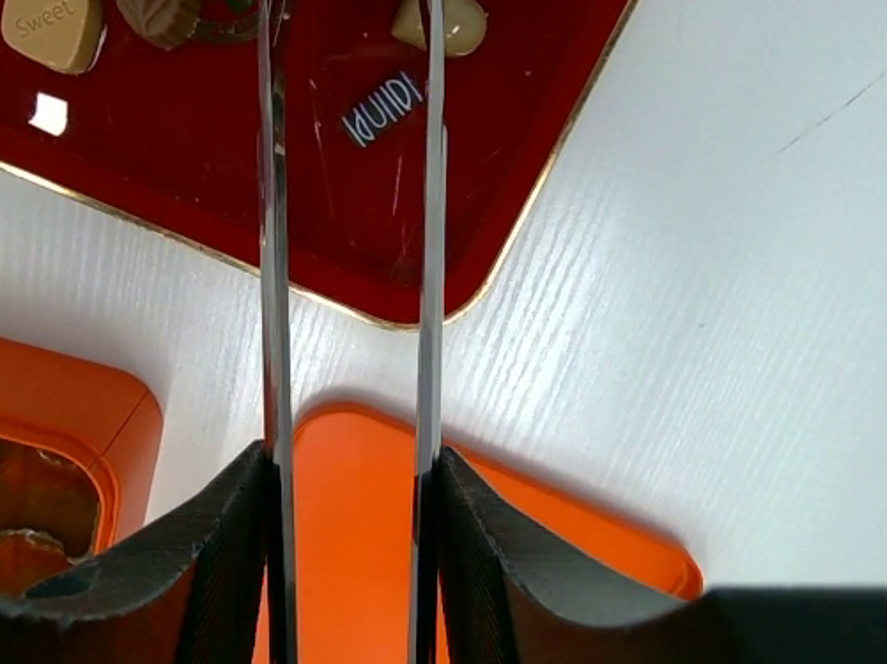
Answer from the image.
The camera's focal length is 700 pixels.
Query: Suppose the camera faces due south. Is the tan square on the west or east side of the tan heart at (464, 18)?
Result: east
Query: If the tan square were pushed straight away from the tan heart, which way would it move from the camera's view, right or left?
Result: left
